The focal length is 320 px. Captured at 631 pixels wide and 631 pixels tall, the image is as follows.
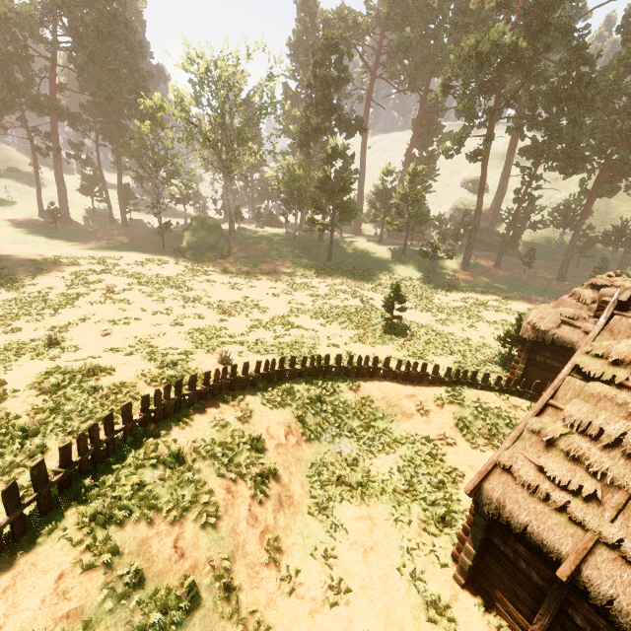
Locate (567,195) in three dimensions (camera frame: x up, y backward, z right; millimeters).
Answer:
(24537, -64625, 51599)

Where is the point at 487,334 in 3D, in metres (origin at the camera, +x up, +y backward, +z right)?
(-1.46, -23.91, 13.04)

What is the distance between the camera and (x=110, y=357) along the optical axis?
45.4 ft

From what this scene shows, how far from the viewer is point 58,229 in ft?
141

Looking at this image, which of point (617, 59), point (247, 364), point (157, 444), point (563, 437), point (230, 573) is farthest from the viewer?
point (617, 59)

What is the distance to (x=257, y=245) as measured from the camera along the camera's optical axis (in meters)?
43.1

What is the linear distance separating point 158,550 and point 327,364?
9913mm

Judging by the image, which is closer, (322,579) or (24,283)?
(322,579)

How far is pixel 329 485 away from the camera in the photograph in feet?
37.4

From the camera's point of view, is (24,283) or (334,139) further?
(334,139)

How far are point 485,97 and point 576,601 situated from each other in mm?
48701

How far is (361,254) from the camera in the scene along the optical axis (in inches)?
1721

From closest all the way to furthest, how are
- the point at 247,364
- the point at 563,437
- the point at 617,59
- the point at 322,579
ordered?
the point at 563,437
the point at 322,579
the point at 247,364
the point at 617,59

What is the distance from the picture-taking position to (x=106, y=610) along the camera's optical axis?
596 centimetres

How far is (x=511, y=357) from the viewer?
62.0 feet

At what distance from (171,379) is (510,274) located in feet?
144

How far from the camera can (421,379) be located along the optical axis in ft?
53.5

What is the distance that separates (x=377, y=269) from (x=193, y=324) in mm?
24930

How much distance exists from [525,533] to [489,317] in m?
22.4

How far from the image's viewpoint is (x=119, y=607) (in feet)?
20.2

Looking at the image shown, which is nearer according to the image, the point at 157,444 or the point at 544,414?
the point at 544,414

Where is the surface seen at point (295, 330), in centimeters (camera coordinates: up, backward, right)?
(-104, -2152, -138)

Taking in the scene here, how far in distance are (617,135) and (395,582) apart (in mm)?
45911
